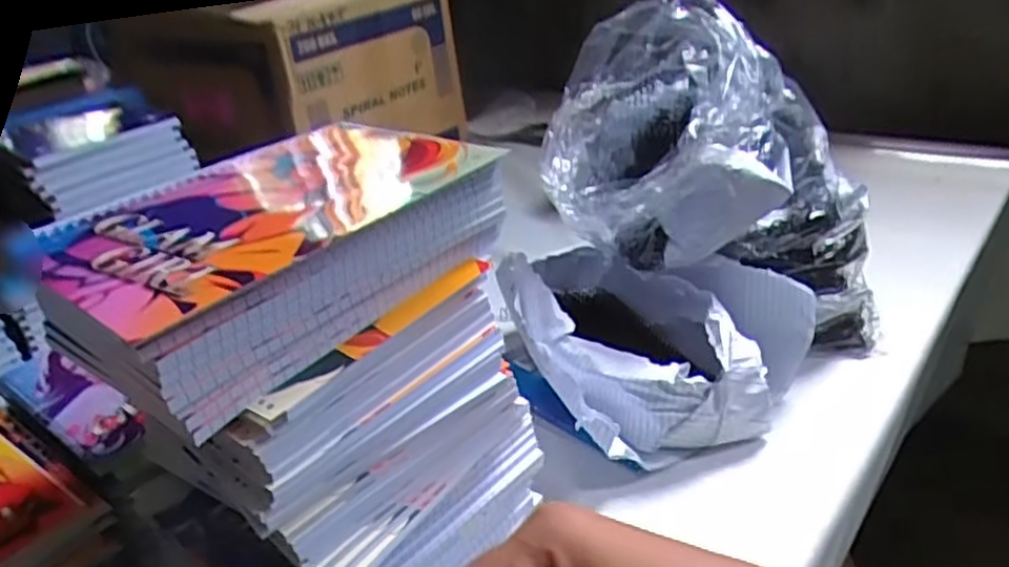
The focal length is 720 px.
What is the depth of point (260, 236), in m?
0.352
